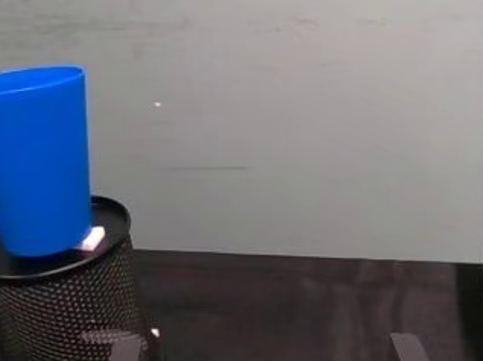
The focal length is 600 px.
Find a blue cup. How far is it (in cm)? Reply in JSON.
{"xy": [20, 119], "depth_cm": 24.9}
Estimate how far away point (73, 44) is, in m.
0.77
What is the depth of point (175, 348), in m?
0.36
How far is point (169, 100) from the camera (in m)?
0.77
